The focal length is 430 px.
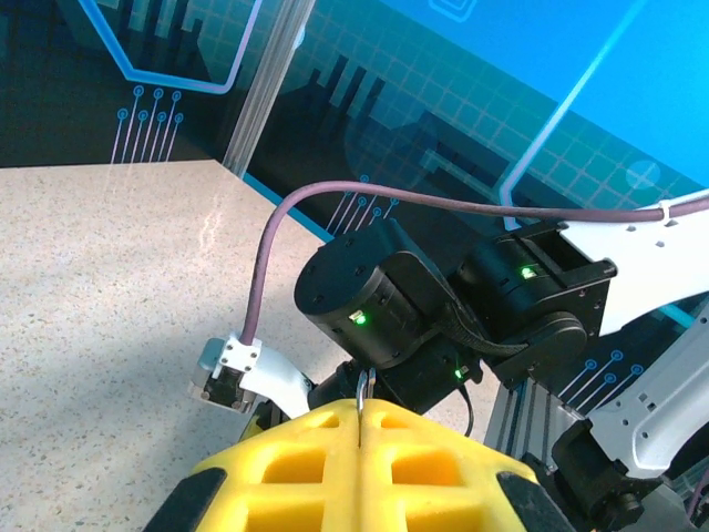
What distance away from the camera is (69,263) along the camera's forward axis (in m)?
0.479

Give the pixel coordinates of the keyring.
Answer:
(363, 386)

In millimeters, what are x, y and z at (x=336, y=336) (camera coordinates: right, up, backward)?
(-10, -37, -227)

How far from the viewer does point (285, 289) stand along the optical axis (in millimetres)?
638

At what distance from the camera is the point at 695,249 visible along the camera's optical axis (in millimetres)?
253

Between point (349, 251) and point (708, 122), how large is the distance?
0.634 m

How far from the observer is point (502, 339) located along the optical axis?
24.2 centimetres

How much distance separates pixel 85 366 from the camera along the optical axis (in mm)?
390

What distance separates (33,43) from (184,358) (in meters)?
0.415

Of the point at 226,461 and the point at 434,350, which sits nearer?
the point at 226,461

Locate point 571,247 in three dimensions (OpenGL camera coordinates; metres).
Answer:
(0.134, 0.011, -0.264)

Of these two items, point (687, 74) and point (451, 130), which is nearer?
point (687, 74)

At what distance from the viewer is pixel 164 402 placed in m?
0.398

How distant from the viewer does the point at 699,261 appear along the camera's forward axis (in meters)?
0.255

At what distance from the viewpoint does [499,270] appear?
260 mm

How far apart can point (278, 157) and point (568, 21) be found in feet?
1.856

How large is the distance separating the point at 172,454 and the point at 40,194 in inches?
15.73

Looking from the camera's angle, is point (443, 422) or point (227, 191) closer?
point (443, 422)
